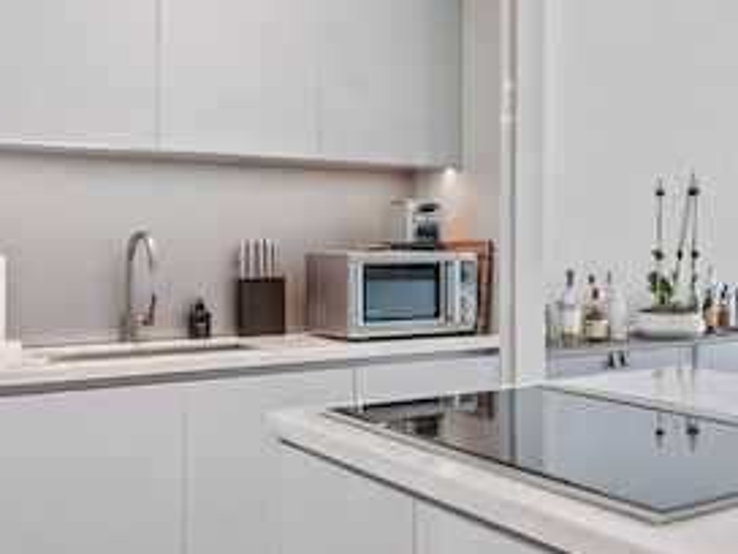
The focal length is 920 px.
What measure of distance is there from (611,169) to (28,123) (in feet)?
8.08

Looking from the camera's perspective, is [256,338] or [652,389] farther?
[256,338]

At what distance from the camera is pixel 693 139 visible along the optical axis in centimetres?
431

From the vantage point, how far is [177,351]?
285 centimetres

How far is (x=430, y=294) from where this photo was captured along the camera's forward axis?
2994 mm

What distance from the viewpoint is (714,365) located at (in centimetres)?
375

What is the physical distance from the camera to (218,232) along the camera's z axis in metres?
3.14

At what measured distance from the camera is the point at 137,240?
2.97 m

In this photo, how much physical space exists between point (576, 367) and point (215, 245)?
1.37m

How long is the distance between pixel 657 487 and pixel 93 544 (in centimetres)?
185

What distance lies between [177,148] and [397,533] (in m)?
1.83

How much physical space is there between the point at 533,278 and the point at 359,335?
647mm

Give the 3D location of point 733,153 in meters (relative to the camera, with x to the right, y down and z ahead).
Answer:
(1.85, -0.63, 4.44)

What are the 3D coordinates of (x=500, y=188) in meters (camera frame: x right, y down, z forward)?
(0.45, -0.30, 3.05)

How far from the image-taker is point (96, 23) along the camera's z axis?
2679 millimetres

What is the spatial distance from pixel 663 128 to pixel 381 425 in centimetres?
326

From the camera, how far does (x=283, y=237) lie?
3.24 m

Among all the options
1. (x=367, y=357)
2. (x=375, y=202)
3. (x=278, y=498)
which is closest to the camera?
(x=278, y=498)

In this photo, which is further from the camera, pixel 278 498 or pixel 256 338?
pixel 256 338

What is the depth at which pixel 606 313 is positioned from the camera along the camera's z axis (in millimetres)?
3926

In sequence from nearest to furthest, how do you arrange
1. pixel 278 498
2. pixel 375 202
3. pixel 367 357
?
pixel 278 498
pixel 367 357
pixel 375 202

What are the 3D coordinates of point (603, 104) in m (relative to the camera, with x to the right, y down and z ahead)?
(1.06, -0.78, 4.03)

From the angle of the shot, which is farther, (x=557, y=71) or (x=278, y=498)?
(x=557, y=71)
